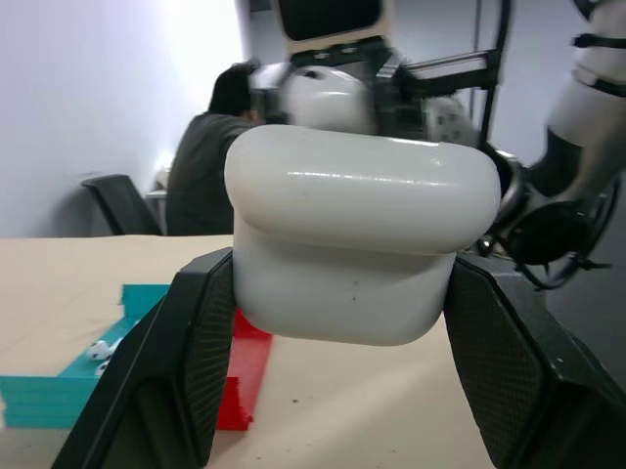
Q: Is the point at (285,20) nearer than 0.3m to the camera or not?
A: Yes
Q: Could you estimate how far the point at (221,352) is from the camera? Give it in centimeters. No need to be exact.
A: Approx. 8cm
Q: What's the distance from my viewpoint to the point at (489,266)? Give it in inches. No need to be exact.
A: Approx. 3in
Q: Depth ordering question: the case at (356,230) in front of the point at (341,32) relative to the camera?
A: Yes
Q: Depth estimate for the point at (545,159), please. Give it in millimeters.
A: Approx. 290mm
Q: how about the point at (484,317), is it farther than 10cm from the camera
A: No
